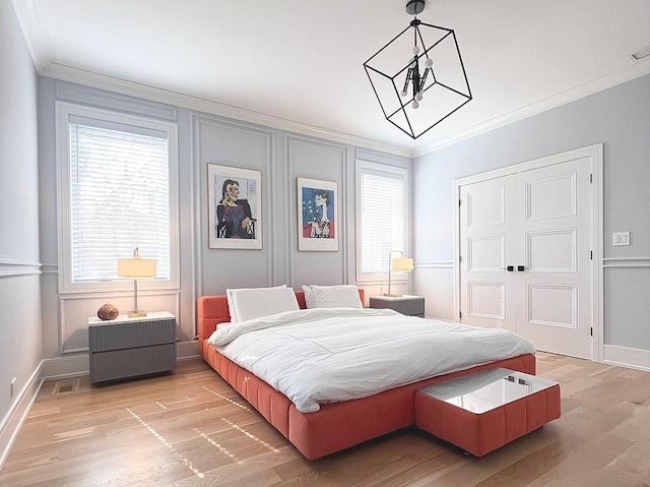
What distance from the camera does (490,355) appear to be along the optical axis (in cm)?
265

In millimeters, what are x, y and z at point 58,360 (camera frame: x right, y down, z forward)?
(-2384, 1045, 3340)

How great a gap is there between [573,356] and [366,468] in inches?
125

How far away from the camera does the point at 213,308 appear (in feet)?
12.5

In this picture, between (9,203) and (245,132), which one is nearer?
(9,203)

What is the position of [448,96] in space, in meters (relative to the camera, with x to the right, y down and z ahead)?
(1.32, -1.58, 4.01)

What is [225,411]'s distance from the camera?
2.63 m

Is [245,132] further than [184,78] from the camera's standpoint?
Yes

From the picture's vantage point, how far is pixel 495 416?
193 centimetres

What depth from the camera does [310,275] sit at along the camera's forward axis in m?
4.86

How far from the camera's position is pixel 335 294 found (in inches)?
173

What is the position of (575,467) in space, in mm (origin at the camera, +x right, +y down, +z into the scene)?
(1253, 1118, 1869)

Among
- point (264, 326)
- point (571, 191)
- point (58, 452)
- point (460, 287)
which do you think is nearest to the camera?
point (58, 452)

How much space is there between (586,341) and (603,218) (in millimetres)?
1268

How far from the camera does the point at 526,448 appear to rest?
2041mm

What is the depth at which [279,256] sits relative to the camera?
4613 millimetres

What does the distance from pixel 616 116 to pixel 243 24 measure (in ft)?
11.7

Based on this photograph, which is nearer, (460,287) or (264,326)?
(264,326)

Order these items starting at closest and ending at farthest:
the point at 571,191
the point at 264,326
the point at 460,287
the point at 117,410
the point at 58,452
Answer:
the point at 58,452 < the point at 117,410 < the point at 264,326 < the point at 571,191 < the point at 460,287

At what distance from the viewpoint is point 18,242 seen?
2520 mm

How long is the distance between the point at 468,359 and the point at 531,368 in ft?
2.50

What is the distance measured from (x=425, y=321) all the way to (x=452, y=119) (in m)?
2.72

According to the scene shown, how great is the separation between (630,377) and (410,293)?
3.00 m
